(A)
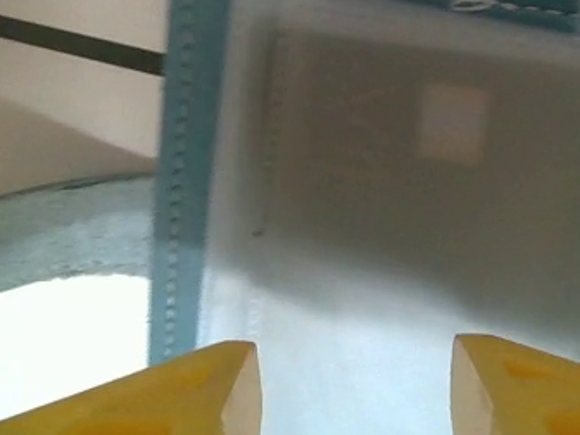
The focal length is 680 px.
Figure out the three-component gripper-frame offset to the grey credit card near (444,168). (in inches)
right 0.5 inches, up 0.8 inches and forward 0.8 inches
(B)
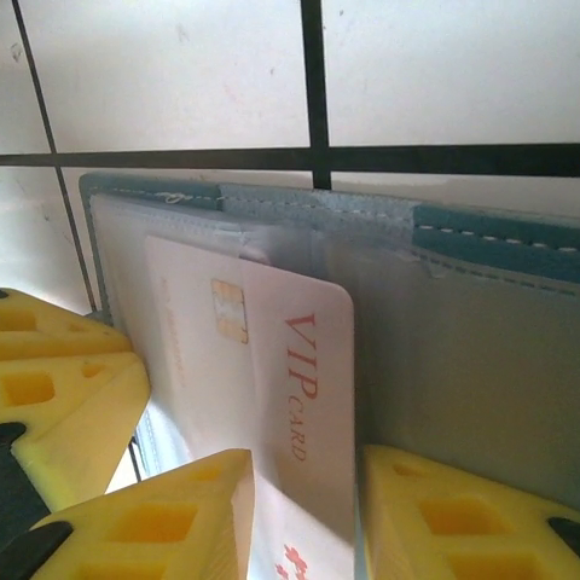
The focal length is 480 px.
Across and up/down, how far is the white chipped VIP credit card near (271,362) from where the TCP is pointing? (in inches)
left 0.3 inches and up 0.9 inches
